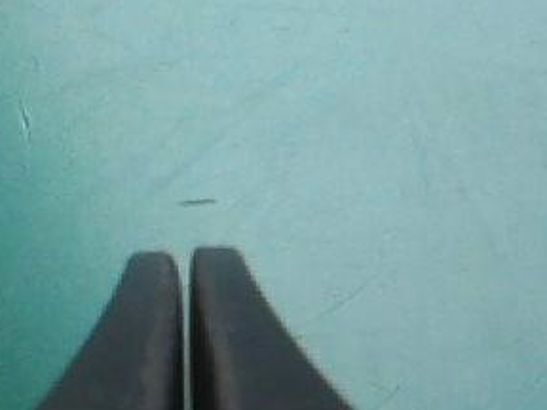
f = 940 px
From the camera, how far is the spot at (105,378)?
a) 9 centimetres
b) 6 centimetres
a) 9 centimetres
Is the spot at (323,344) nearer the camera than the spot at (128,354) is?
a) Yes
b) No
b) No
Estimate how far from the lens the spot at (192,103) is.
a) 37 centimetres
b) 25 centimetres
b) 25 centimetres
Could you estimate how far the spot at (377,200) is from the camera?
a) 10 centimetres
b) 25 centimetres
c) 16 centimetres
b) 25 centimetres
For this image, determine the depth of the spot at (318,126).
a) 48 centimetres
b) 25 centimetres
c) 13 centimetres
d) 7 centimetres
b) 25 centimetres
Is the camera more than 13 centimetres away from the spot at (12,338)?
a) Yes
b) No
a) Yes
